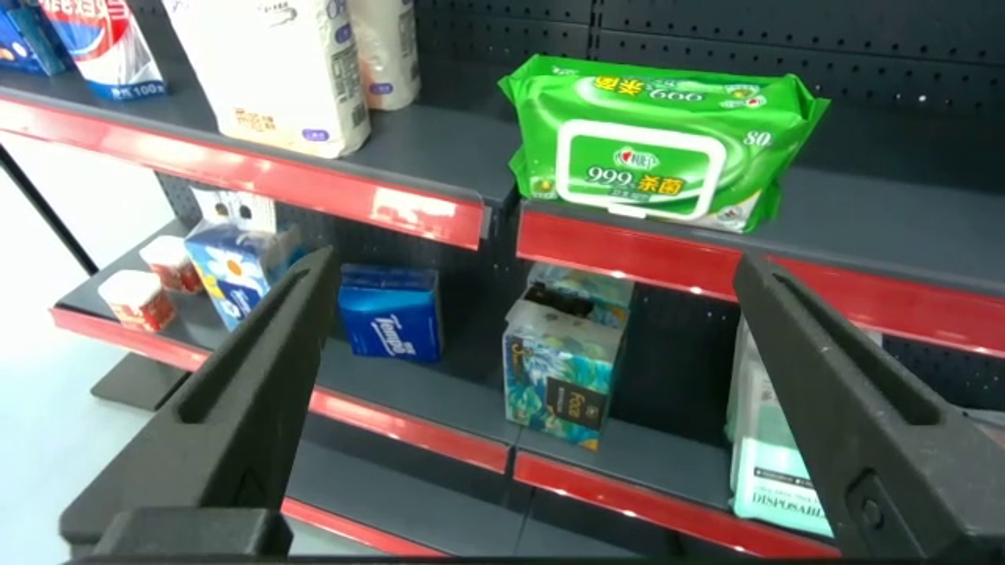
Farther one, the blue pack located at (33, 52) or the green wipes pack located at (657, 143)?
blue pack

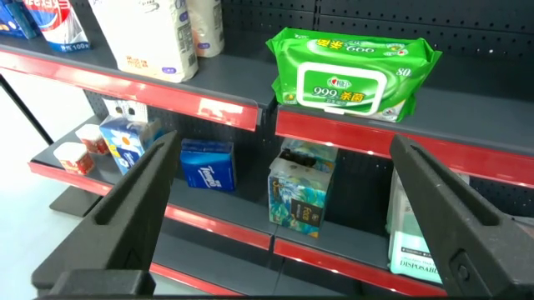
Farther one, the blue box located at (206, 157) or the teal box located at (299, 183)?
blue box

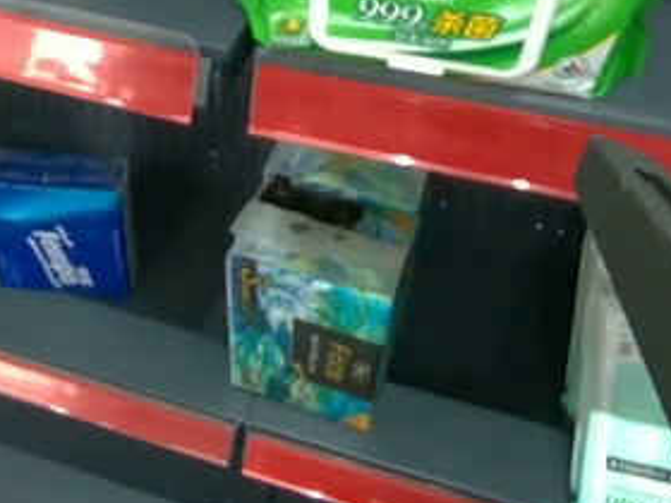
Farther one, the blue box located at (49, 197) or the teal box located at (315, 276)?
blue box

